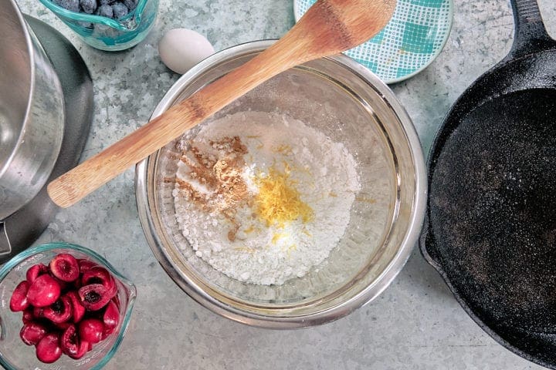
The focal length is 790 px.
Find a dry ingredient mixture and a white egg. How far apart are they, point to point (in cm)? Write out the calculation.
Dry ingredient mixture: at (262, 195), depth ~ 73.7 cm
White egg: at (183, 49), depth ~ 76.3 cm
Gap in the image plane ~ 16.1 cm
Depth gap = 76.3 - 73.7 = 2.6 cm
Total distance = sqrt(gap in the image plane**2 + depth gap**2) = sqrt(16.1**2 + 2.6**2) = 16.3 cm
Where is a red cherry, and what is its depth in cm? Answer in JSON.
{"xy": [43, 291], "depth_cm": 69.0}
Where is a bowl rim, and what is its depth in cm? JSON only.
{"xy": [316, 314], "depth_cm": 67.5}
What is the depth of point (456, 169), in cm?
76.5
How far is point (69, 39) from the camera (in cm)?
80.3
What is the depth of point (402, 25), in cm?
80.6
